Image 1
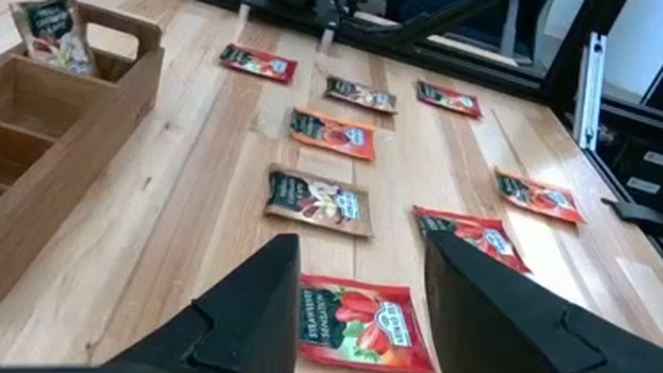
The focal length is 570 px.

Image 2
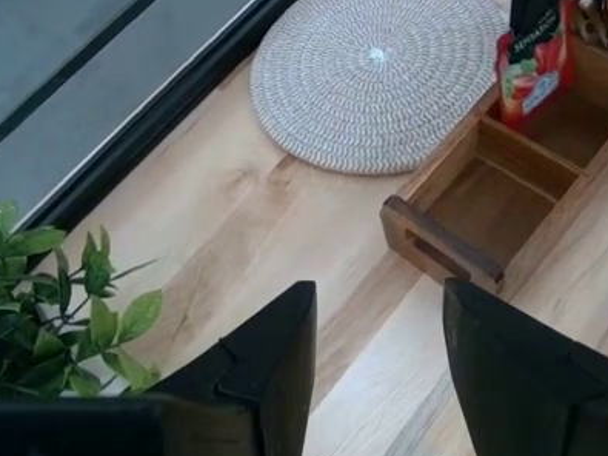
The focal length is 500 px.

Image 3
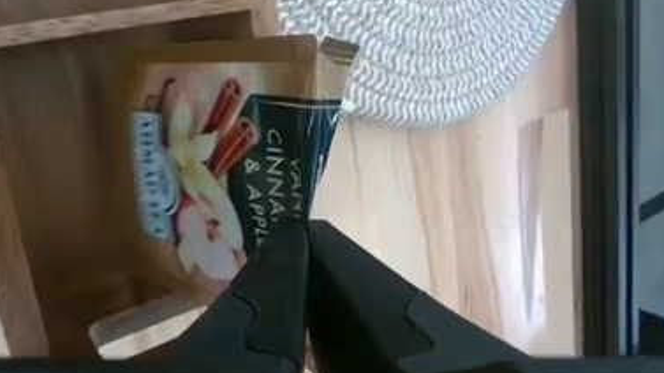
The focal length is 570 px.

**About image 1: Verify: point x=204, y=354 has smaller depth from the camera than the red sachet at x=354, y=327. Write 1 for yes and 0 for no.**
1

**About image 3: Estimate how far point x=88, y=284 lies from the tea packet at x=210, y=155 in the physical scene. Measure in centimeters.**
Just about 7 centimetres.

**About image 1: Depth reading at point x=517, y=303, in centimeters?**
8 centimetres.

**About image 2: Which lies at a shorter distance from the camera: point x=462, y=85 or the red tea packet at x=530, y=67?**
The nearer one is the red tea packet at x=530, y=67.

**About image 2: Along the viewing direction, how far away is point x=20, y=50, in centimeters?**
I'd estimate 193 centimetres.

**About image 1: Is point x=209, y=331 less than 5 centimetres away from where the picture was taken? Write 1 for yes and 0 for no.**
0

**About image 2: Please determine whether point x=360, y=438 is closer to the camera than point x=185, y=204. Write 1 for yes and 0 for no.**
1

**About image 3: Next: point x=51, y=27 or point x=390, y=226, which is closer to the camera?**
It looks like point x=51, y=27 is nearer.

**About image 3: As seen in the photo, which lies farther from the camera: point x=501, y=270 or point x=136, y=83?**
Point x=501, y=270 is the more distant one.

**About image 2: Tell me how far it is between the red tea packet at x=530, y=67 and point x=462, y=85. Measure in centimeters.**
7 centimetres or so.

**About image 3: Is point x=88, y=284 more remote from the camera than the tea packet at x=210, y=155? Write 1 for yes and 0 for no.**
1

